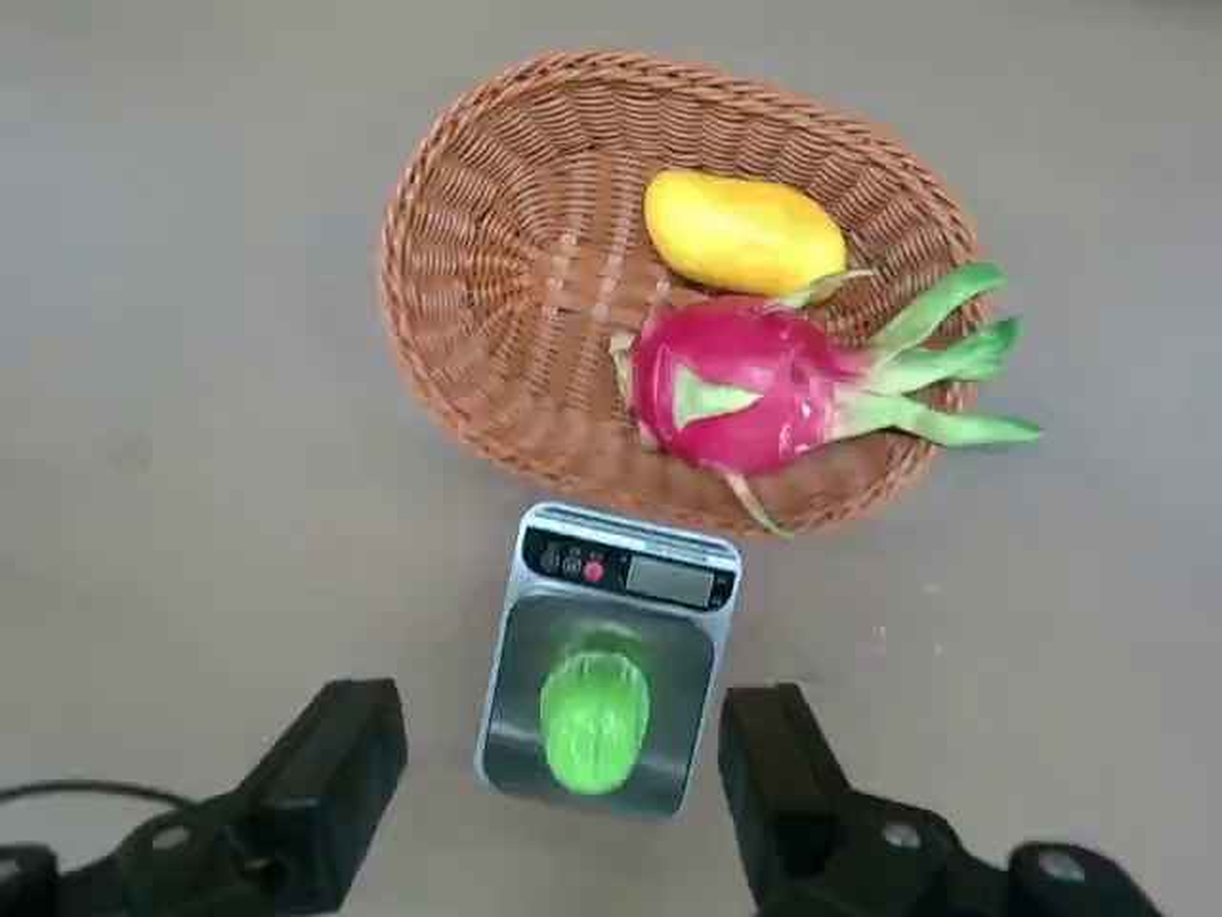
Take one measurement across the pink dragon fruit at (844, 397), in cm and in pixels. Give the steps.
Actual size ≈ 19.7 cm
Endpoints: (643, 439), (1000, 365)
Apparent size = √((1000 − 643)² + (439 − 365)²) = 365 px
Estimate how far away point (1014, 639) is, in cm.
50.3
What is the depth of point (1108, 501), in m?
0.488
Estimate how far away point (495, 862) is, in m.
0.536
